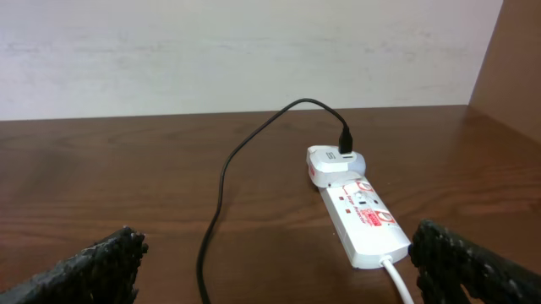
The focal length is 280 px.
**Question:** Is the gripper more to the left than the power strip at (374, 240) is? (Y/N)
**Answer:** Y

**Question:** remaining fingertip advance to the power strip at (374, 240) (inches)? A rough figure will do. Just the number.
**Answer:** 6

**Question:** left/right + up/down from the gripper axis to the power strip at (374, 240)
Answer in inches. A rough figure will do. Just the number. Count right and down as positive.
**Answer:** 4, 5

